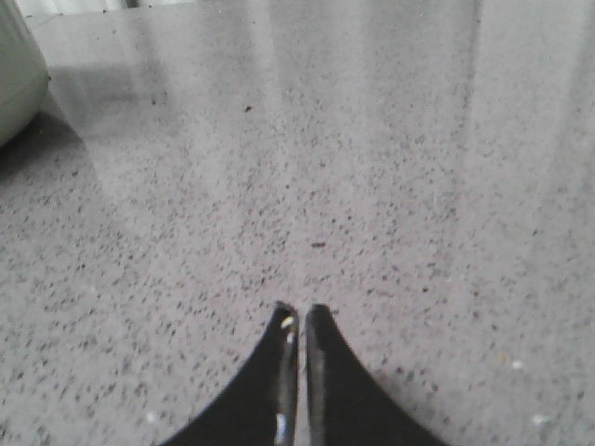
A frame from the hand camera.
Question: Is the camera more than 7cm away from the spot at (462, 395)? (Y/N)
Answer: Y

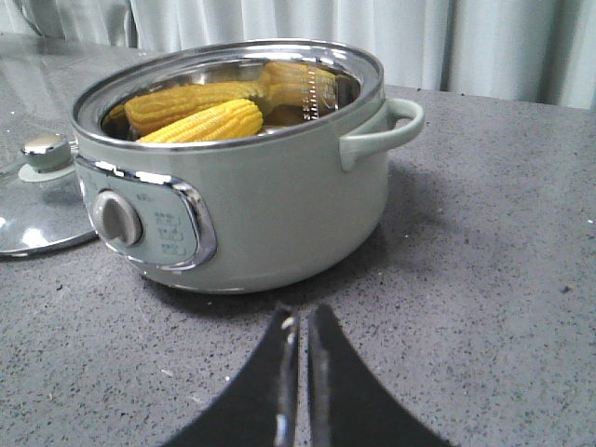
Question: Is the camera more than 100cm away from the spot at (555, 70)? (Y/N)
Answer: N

